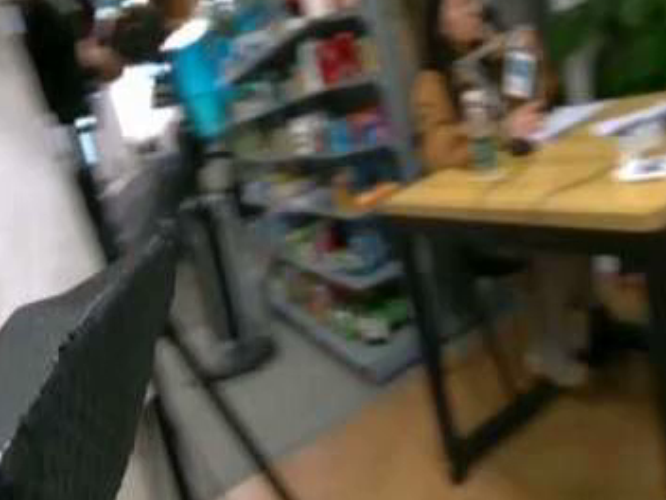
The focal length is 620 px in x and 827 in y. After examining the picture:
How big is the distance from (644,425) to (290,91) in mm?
2091

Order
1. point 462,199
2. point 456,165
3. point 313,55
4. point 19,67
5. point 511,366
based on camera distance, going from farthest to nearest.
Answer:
point 313,55 → point 511,366 → point 456,165 → point 462,199 → point 19,67

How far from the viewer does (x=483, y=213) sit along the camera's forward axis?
1412 millimetres

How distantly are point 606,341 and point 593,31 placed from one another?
0.95 meters

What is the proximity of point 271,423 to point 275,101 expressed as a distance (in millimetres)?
1376

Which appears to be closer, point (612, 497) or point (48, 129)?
point (48, 129)

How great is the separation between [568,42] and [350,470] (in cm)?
154.3

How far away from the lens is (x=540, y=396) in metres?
2.09

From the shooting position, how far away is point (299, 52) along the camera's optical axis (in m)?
2.98

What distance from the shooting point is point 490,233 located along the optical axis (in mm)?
1393

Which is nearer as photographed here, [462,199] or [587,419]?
[462,199]

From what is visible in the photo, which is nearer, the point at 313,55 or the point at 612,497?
the point at 612,497

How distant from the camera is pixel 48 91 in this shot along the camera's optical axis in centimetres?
89.1

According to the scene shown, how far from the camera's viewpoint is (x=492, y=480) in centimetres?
190.6

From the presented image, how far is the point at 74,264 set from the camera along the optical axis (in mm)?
814

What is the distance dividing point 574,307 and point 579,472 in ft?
1.51

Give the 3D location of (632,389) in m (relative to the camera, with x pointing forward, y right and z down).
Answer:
(1.987, 1.005, 0.348)

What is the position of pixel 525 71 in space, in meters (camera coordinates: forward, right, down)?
(1.864, 0.598, -0.416)

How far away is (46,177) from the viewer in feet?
2.62

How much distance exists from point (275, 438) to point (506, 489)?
1.19m

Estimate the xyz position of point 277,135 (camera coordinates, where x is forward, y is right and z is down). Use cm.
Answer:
(361.0, -31.6, -50.2)

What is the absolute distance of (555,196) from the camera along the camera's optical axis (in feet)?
4.14

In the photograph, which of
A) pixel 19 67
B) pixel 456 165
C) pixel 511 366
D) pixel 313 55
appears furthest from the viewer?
pixel 313 55
